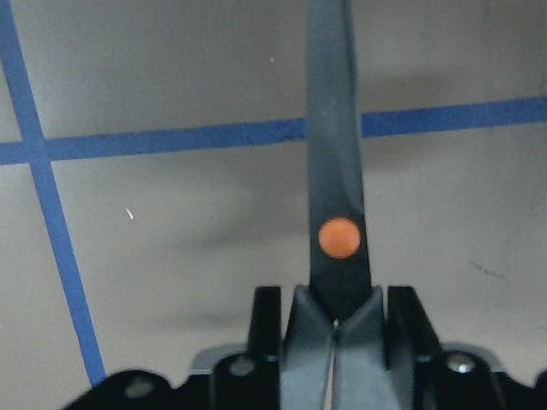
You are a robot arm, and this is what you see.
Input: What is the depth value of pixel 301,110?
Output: The depth is 23 centimetres.
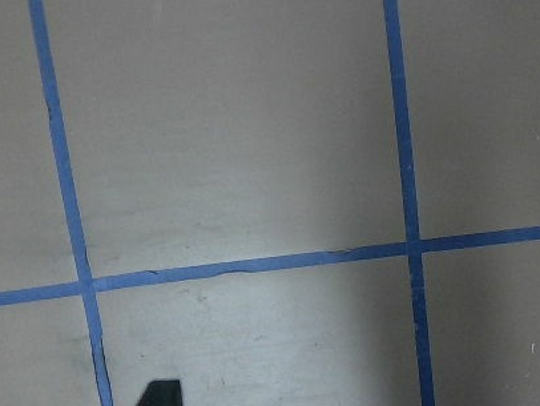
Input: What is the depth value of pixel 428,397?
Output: The depth is 44 centimetres.
